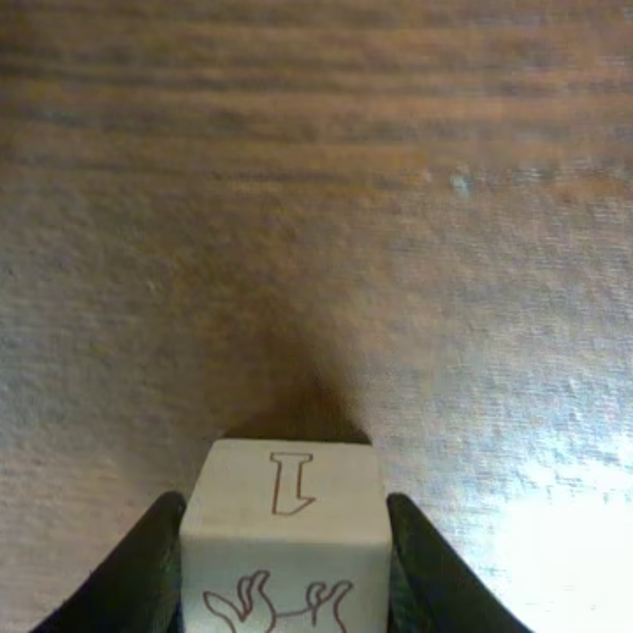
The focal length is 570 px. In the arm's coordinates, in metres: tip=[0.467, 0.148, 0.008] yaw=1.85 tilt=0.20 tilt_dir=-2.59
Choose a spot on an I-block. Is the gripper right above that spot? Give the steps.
I-block: at (287, 526)
Where the gripper would land: (280, 523)
Error right in the image ≈ 0.002 m
Error up in the image ≈ 0.009 m
Image right, in the arm's axes = (cos(yaw), sin(yaw)) = (cos(1.85), sin(1.85)) = (-0.276, 0.961)
Image up, in the arm's axes = (-sin(yaw), cos(yaw)) = (-0.961, -0.276)
Move = error right · image right + error up · image up = 0.002 · (-0.276, 0.961) + 0.009 · (-0.961, -0.276) = (-0.009, -0.001) m
Target = tip + move = (0.467, 0.148) + (-0.009, -0.001) = (0.458, 0.147) m
Distance to move = √((-0.009)² + (-0.001)²) = 0.009 m
Lined up (within 0.02 m)? 0.009 < 0.02, so yes
